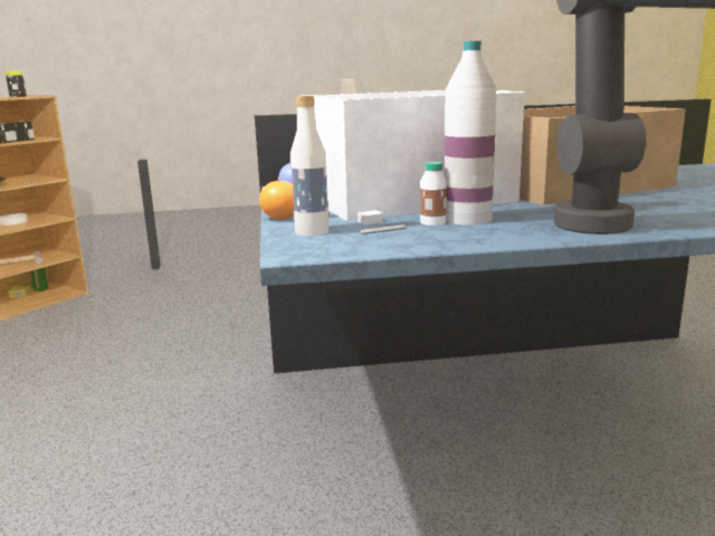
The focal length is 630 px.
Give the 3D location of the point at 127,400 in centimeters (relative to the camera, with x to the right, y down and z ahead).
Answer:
(-66.7, 38.5, 182.0)

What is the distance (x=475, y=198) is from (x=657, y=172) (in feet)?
1.75

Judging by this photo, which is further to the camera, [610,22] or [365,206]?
[365,206]

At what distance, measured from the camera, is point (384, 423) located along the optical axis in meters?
1.66

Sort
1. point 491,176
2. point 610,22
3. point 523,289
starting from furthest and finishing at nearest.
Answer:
point 523,289
point 491,176
point 610,22

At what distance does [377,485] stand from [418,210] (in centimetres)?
63.8

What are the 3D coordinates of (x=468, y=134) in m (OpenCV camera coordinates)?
(0.190, -0.229, 1.072)

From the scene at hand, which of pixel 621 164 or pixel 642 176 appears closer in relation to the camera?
pixel 621 164

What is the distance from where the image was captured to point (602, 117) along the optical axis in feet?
3.30

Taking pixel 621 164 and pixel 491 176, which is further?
pixel 491 176

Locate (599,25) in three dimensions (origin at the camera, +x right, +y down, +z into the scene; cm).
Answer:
(38.2, -38.4, 98.9)

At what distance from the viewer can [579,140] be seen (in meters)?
1.00

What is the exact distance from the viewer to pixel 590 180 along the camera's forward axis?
3.397ft

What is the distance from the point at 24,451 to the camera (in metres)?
1.58

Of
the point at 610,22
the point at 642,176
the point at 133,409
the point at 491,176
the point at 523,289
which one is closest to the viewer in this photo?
the point at 610,22

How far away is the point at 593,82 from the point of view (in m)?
1.00

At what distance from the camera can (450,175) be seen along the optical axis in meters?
1.11

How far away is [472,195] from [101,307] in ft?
6.38

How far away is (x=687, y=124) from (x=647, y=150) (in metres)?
0.70

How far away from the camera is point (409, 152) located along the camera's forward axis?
1.18 metres

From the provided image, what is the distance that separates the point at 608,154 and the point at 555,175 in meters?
0.25

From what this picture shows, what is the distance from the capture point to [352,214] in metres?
1.17

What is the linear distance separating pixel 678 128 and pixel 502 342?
0.89 m
